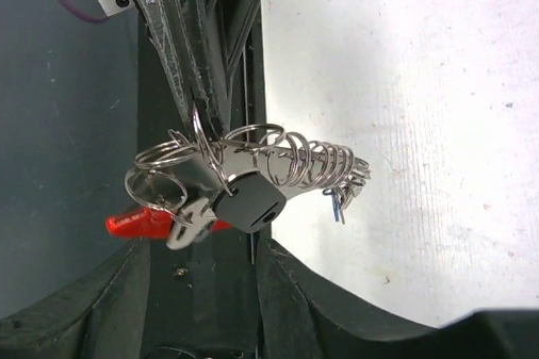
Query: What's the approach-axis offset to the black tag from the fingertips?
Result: Around 0.9 cm
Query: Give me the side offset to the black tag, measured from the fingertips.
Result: 1.9 cm right
